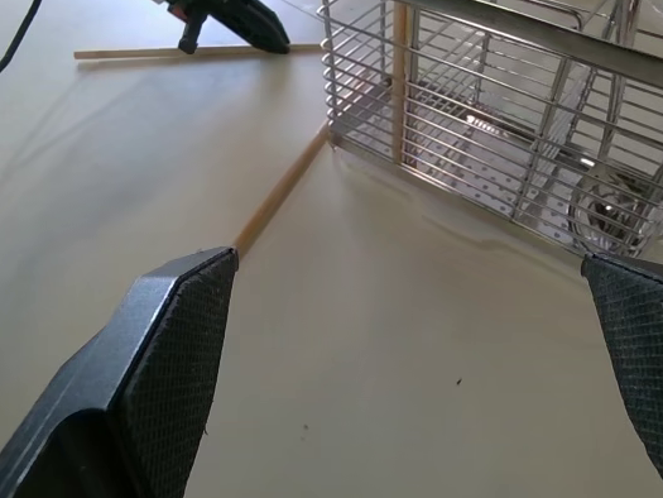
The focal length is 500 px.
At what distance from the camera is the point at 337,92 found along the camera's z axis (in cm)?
33.3

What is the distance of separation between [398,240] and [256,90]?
0.193 metres

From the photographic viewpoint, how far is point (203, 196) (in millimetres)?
338

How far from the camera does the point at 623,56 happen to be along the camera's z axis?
0.179 meters

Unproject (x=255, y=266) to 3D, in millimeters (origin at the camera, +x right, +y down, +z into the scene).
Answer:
(-45, 10, 300)

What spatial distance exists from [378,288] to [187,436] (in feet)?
0.706

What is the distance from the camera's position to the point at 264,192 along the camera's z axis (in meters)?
0.337

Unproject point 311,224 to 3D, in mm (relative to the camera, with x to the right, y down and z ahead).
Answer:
(-13, -16, 318)

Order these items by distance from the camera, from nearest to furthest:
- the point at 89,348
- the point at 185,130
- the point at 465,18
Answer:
the point at 89,348 → the point at 465,18 → the point at 185,130

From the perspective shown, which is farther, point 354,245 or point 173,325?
point 354,245

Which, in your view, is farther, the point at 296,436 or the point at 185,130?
the point at 185,130

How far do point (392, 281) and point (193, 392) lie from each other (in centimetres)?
21.7

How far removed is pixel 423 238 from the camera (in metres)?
0.305

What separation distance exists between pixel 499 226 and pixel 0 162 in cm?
36.2

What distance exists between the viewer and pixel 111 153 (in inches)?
14.63

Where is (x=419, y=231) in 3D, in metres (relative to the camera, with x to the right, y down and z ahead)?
(0.055, -0.011, 0.308)

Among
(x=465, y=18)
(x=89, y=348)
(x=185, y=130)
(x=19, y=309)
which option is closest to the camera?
(x=89, y=348)

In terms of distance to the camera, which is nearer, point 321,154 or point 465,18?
point 465,18

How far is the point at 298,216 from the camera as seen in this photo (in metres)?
0.323

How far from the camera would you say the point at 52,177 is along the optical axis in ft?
1.174

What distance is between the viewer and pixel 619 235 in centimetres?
28.0

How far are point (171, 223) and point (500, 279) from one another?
0.681 ft

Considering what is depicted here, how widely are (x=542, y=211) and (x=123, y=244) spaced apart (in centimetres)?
26.1
